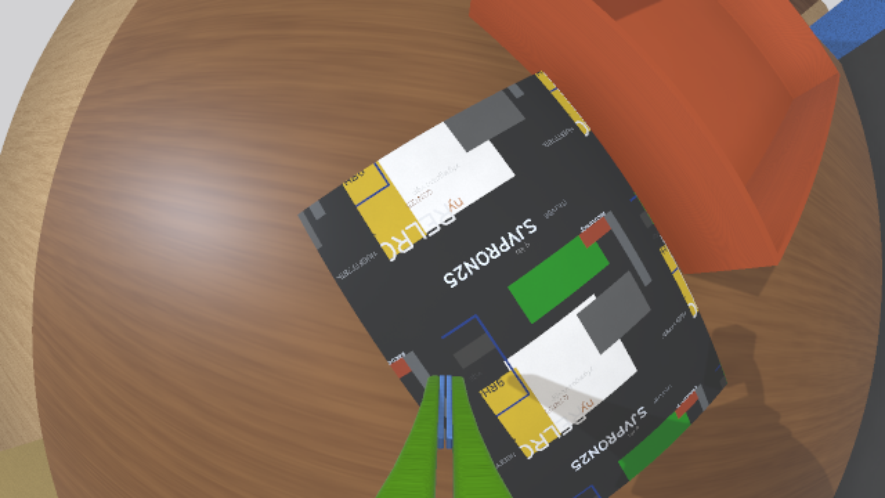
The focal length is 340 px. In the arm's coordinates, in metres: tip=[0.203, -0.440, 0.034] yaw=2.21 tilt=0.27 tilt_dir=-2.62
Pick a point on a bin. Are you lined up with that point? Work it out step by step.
Bin: pixel (669, 129)
Going straight down, the gripper lands at: (443, 359)
Error right in the picture ≈ 0.109 m
Error up in the picture ≈ 0.107 m
Picture right, in the arm's axes = (cos(yaw), sin(yaw)) = (cos(2.21), sin(2.21)) = (-0.597, 0.803)
Picture up, in the arm's axes = (-sin(yaw), cos(yaw)) = (-0.803, -0.597)
Move = error right × picture right + error up × picture up = 0.109 × (-0.597, 0.803) + 0.107 × (-0.803, -0.597) = (-0.151, 0.024) m
Goal = tip + move = (0.203, -0.440) + (-0.151, 0.024) = (0.052, -0.416) m
Length of the move = √((-0.151)² + 0.024²) = 0.153 m
Lined up (within 0.02 m)? 0.153 ≥ 0.02, so no
